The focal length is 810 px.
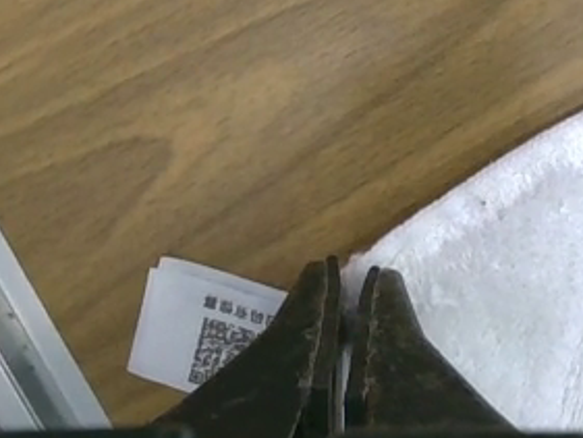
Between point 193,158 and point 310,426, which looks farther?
point 193,158

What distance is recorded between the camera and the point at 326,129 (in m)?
0.162

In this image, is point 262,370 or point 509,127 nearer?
point 262,370

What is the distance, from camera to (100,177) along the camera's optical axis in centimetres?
17.2

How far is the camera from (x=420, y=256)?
16.0 centimetres

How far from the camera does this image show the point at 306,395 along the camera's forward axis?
0.089 meters

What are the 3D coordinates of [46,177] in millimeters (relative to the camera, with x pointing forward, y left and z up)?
(174, 50, 9)

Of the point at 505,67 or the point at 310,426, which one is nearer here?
the point at 310,426

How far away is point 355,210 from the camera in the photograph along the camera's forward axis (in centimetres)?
16.4

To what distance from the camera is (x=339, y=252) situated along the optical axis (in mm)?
167

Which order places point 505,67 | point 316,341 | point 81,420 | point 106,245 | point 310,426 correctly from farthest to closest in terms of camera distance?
point 81,420 → point 106,245 → point 505,67 → point 316,341 → point 310,426

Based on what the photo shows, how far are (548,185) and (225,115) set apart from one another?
66 mm

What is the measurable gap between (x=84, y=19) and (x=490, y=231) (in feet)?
0.299

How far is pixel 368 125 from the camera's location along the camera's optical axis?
0.160 m

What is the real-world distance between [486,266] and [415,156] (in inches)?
1.02

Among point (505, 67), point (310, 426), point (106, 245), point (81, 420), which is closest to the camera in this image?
point (310, 426)

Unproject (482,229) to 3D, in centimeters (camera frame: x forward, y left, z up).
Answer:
(15.7, -3.8, -0.2)

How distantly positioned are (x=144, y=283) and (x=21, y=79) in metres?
0.048

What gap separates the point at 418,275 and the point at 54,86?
0.271 feet

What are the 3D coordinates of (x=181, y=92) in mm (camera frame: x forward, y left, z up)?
(166, 22, 25)

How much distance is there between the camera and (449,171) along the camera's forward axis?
0.160 metres

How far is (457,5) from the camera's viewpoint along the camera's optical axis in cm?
15.3
